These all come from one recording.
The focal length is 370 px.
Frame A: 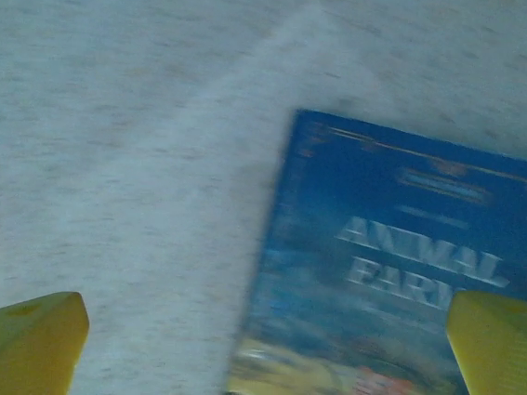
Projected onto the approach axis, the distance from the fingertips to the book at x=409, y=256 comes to 0.068 metres.
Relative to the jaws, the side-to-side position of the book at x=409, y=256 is 0.068 metres to the right.
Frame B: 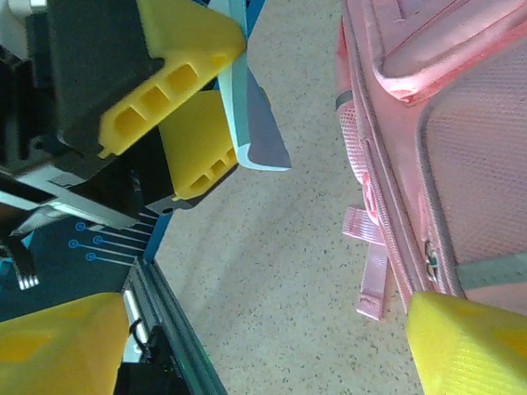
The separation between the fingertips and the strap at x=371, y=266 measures 0.233 metres.
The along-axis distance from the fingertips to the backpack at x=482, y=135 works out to 0.075 metres.
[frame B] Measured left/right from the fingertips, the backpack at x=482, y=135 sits 0.091 metres to the right.
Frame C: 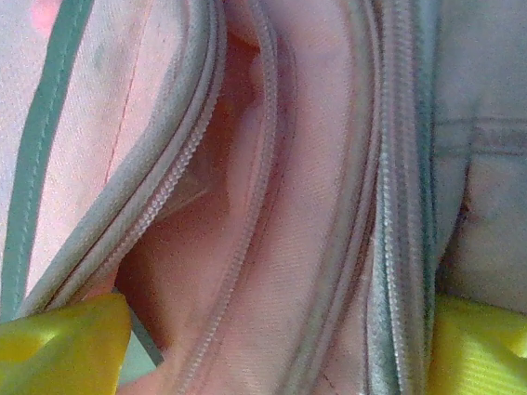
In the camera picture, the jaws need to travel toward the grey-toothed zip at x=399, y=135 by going up.
